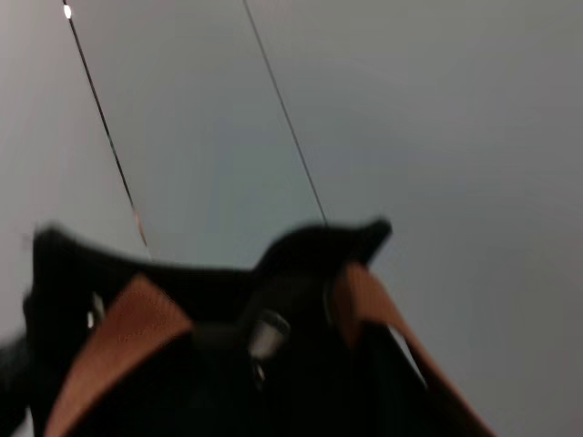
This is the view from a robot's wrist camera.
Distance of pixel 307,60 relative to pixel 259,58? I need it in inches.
2.9 in.
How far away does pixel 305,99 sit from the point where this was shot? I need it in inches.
23.9 in.
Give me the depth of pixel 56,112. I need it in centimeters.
86.9 cm.
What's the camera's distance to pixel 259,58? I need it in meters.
0.643 m.
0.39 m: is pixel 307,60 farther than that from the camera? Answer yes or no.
Yes.
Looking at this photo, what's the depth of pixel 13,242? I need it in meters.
0.768 m.
